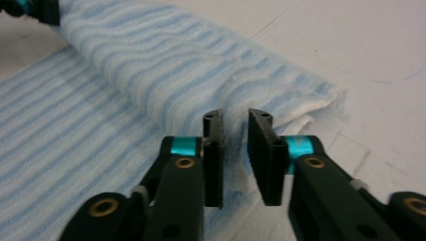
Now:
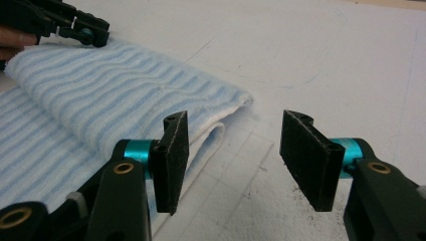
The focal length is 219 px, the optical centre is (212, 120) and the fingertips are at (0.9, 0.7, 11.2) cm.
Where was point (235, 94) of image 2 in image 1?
[321, 86]
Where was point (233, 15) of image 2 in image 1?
out of view
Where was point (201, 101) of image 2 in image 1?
[283, 87]
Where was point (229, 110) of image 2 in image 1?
[321, 103]
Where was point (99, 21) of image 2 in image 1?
out of view
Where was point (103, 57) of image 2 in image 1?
[159, 23]
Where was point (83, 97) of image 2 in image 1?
[141, 60]
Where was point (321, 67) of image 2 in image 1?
[424, 61]
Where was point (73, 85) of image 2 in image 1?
[129, 48]
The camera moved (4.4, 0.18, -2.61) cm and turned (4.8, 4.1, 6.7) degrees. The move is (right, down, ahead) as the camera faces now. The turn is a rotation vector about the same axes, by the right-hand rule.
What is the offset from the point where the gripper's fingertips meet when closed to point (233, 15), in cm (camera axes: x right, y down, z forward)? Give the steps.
Match in image 1: out of view, so can't triangulate
Depth ≈ 31.0 cm
Right of the camera = (x - centre x) × depth / focal length = (233 - 212) × 31.0 / 219 = 3.0 cm
Down from the camera = (y - centre y) × depth / focal length = (15 - 120) × 31.0 / 219 = -14.9 cm
Offset = (right, down, depth) - fingertips = (3.0, -14.9, 31.0) - (0.9, 0.7, 11.2) = (2.1, -15.6, 19.8) cm
Between the fingers? no
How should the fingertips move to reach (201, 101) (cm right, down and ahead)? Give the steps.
Match in image 1: (283, 87)
Lens distortion: small
With the camera's turn undone = (283, 87) rotated by (-4.8, -4.1, -6.7) degrees = (262, 99)
Disparity in x = 262 - 201 = 61 px
Pixels from centre = 262 - 212 = 50 px
Depth = (focal length × move right - pixels from centre × move ahead) / disparity = (219 × 4.4 - 50 × (-2.61)) / 61 = (963.6 - (-130.5)) / 61 = 1094.1 / 61 = 17.9 cm
Right of the camera = (x - centre x) × depth / focal length = (201 - 212) × 17.9 / 219 = -0.9 cm
Down from the camera = (y - centre y) × depth / focal length = (101 - 120) × 17.9 / 219 = -1.6 cm
Offset = (right, down, depth) - fingertips = (-0.9, -1.6, 17.9) - (0.9, 0.7, 11.2) = (-1.8, -2.3, 6.7) cm
Between the fingers? no
